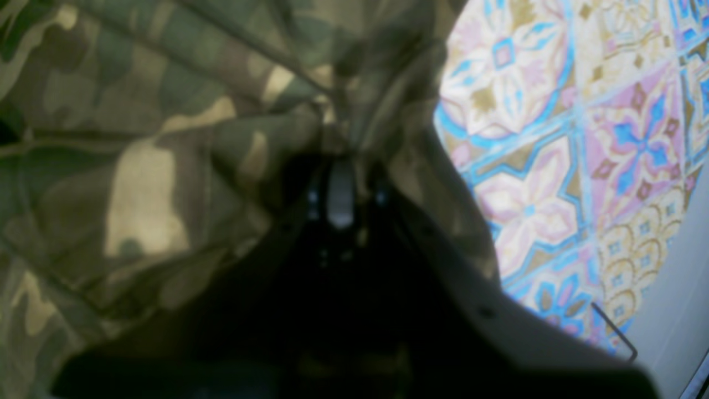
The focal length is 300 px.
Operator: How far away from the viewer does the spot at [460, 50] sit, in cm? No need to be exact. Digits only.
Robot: 14
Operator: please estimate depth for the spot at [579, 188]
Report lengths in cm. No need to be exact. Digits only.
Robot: 18
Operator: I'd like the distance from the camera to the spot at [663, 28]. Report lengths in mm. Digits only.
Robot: 171
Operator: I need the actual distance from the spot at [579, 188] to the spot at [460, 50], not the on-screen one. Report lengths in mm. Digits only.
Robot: 114
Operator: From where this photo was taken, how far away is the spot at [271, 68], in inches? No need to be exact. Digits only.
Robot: 4
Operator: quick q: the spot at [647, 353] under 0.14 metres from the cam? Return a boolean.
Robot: false
